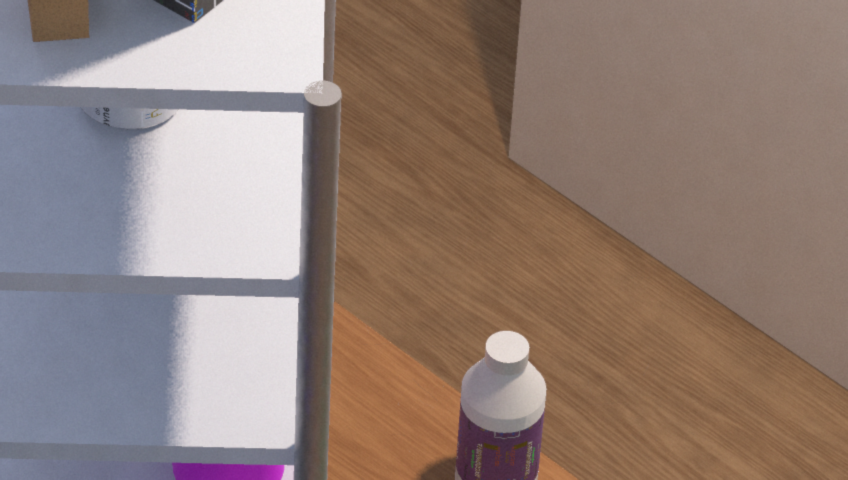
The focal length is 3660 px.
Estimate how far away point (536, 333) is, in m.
3.903
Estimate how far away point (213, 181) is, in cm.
216.6
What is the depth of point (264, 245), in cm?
213.1
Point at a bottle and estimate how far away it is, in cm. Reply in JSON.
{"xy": [501, 414], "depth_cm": 252.8}
